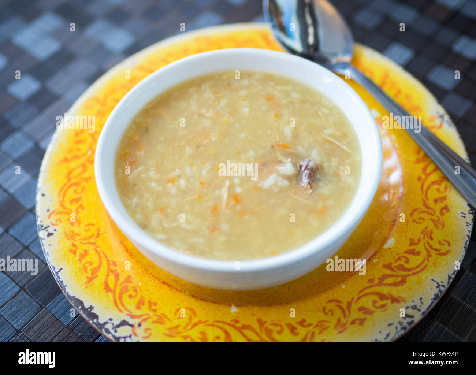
Estimate how far the piece of chicken meat at column 307, row 173 lies from the yellow plate at column 279, row 313 in the physical scene.
Options: 7.0 centimeters | 13.0 centimeters
-> 7.0 centimeters
Depth estimate for the yellow plate at column 279, row 313, please.
Options: 18.0 centimeters | 31.6 centimeters
-> 31.6 centimeters
What's the straight distance from point column 46, row 278 over to point column 326, row 140?
Options: 16.7 centimeters | 9.2 centimeters
-> 16.7 centimeters
Need depth of the piece of chicken meat at column 307, row 173 from the camera.
Options: 33.2 centimeters | 47.5 centimeters
-> 33.2 centimeters
